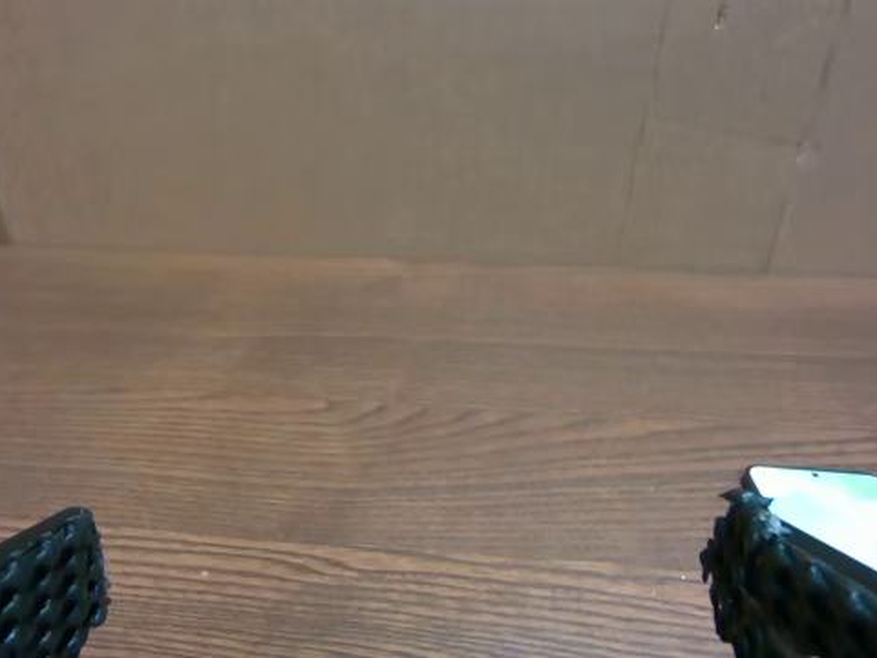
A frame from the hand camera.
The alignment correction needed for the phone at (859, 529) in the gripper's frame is 23.8cm to the right and 14.8cm down.
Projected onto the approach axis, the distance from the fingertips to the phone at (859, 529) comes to 15.2cm.
